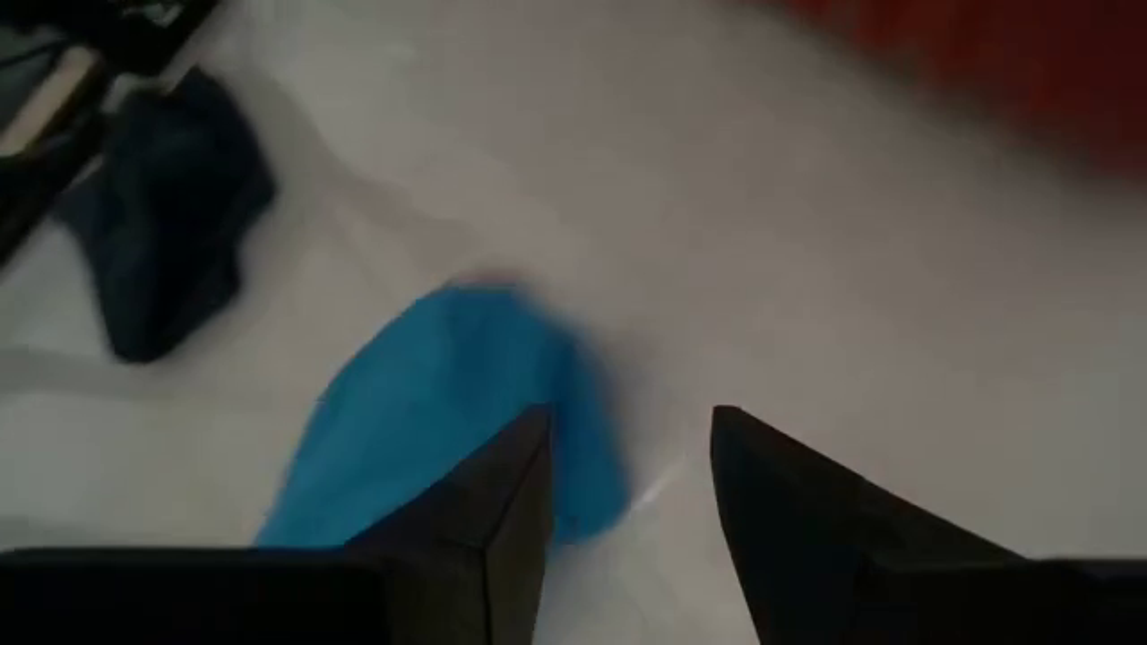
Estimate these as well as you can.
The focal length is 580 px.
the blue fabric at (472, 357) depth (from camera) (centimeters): 26.2
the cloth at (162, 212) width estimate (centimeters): 14.9
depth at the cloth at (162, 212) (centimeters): 40.1
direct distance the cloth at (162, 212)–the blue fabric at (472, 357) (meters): 0.294
